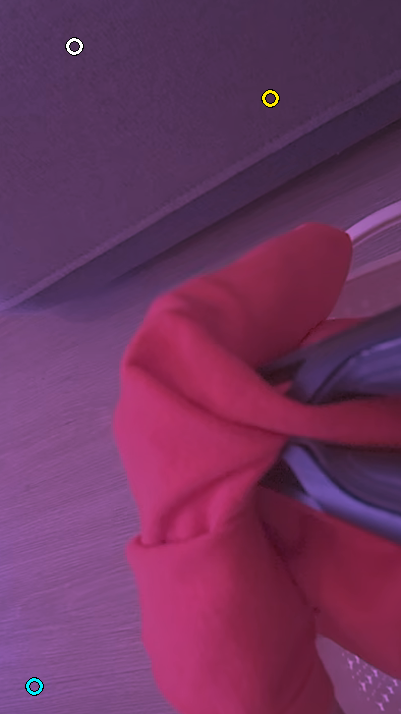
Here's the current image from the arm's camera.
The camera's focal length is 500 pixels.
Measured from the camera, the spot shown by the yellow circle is 0.372 m away.
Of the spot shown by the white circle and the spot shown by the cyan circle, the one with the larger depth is the spot shown by the cyan circle.
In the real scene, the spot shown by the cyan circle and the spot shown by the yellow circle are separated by 0.574 m, point to point.
